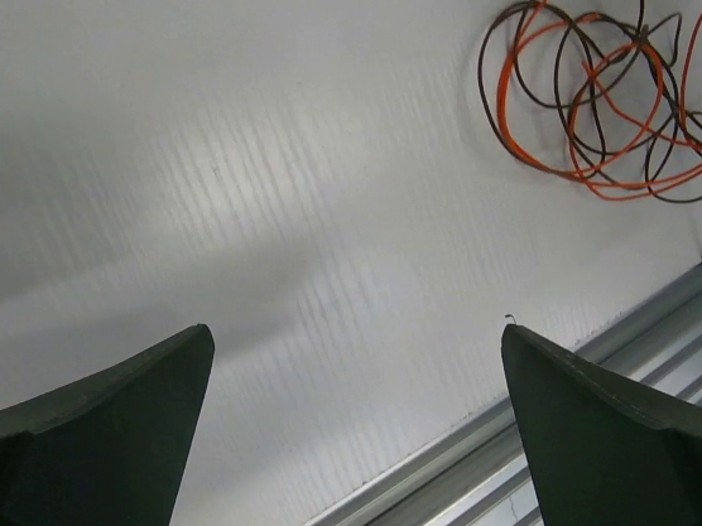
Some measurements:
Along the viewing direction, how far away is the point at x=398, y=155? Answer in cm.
roughly 21.7 centimeters

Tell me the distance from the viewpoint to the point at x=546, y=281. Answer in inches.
roughly 10.4 inches

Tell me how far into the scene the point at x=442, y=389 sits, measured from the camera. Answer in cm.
roughly 24.2 centimeters

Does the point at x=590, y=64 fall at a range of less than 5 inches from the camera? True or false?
false

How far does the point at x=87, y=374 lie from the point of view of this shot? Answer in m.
roughly 0.174 meters

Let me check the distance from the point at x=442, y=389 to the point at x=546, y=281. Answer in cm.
roughly 8.2 centimeters

